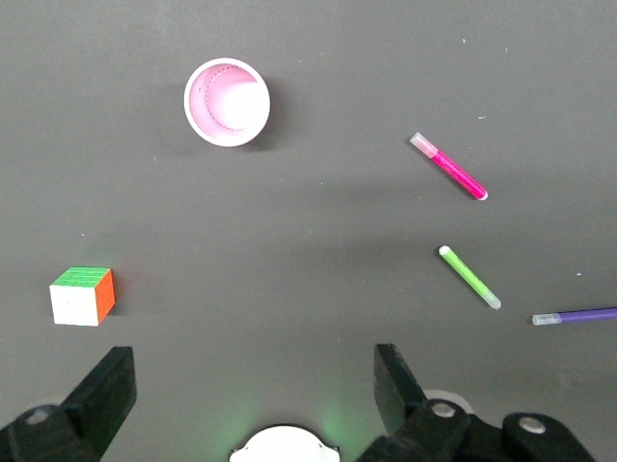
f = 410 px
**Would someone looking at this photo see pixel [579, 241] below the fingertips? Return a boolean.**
False.

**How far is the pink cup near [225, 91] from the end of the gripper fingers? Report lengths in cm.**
41.3 centimetres from the fingertips.

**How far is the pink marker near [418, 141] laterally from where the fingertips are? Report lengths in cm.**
Probably 18.7 centimetres to the right.

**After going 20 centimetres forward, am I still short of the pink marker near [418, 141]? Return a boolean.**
true

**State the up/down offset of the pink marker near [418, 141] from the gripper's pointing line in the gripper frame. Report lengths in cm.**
Offset is 12.8 centimetres up.

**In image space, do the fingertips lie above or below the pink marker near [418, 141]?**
In the image, the fingertips are below the pink marker near [418, 141].

